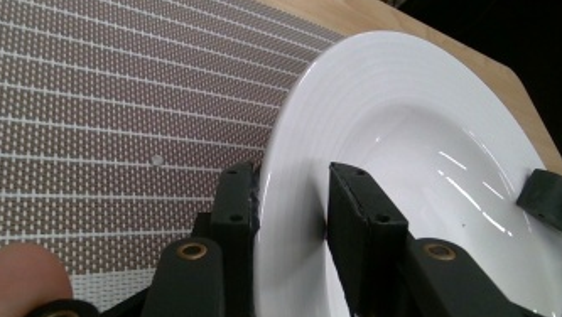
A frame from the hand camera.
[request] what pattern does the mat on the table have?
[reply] It has thin white stripes across a greyish-brown woven texture.
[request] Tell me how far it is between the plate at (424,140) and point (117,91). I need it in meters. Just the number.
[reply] 0.142
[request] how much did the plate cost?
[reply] can't tell from the photo
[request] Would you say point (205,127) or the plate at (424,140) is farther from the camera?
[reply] plate at (424,140)
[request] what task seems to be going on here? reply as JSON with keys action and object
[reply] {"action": "gripping by the rim", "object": "white plate"}
